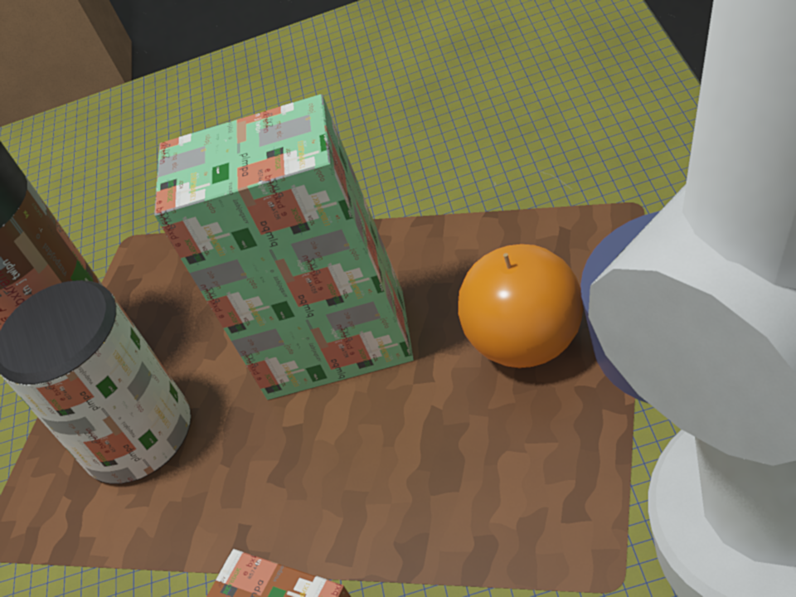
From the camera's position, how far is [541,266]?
0.583 meters

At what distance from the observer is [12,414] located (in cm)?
71.1

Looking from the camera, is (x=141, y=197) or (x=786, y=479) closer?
(x=786, y=479)

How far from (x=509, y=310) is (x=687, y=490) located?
0.444 feet

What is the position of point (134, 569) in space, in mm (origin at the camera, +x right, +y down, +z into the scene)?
(-149, 153, 601)

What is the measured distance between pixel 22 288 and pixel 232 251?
14.3 cm

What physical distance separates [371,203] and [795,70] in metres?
0.507

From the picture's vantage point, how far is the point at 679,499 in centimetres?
49.9

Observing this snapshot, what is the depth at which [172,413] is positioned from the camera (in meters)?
0.636

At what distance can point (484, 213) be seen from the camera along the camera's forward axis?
71.5cm

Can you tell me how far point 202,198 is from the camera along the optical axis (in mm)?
539

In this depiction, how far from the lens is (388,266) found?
0.650 m

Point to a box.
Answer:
[283, 247]

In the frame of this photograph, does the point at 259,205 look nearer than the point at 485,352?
Yes

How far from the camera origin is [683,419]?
392 mm

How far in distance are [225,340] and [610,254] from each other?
0.262m

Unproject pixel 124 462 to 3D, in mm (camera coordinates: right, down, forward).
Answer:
(-161, 96, 624)

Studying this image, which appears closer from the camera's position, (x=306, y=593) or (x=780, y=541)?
(x=780, y=541)
